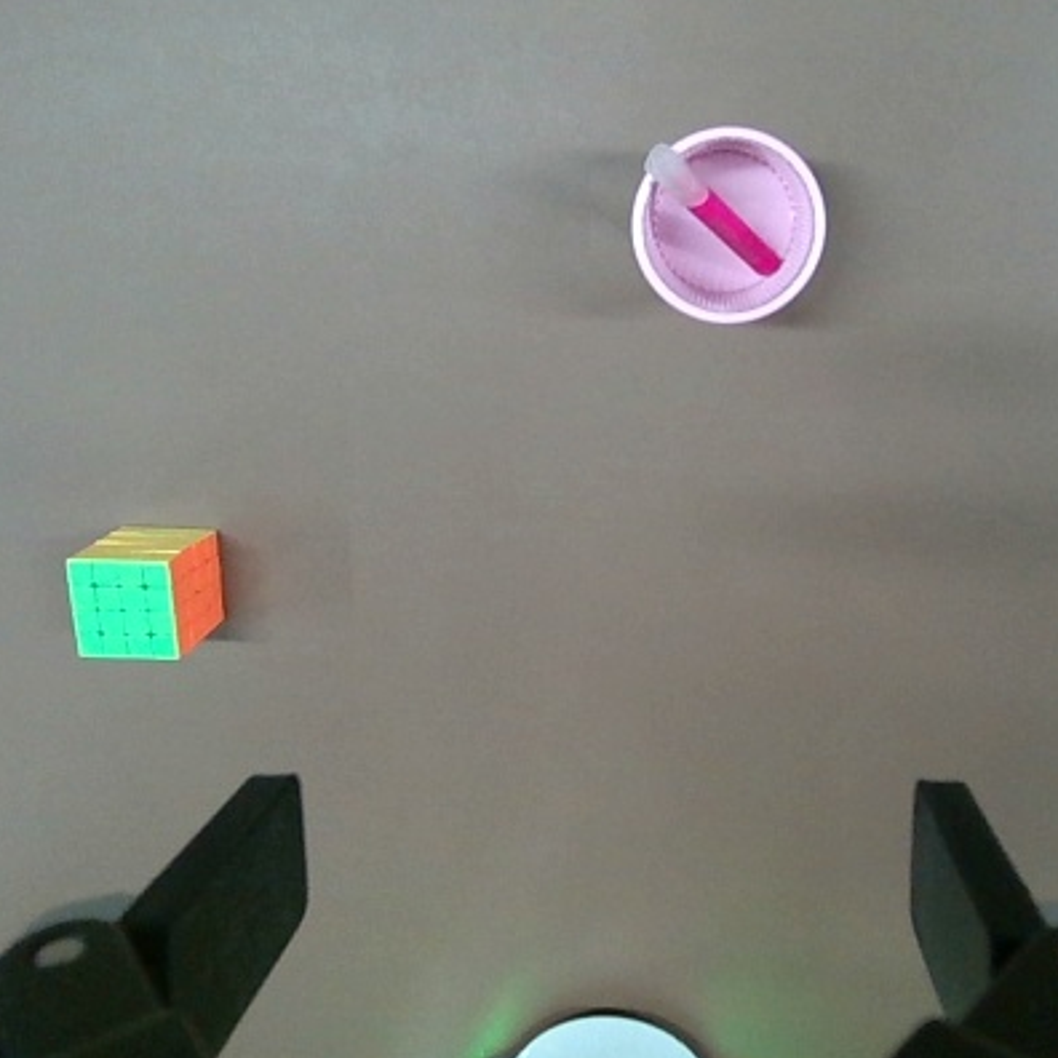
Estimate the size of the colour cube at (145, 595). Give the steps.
Actual span ≈ 7.8 cm
Endpoints: (145, 527), (145, 658)
Span in the image = 658 - 527 = 131 px
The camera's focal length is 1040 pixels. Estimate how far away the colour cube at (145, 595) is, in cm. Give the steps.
Distance = focal length * actual span / span in the image = 1040 * 7.8 / 131 = 61.9 cm
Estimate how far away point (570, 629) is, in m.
0.63
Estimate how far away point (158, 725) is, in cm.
65.4
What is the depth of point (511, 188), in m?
0.57
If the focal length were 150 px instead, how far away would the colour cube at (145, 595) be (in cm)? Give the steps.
Distance = focal length * actual span / span in the image = 150 * 7.8 / 131 = 8.9 cm
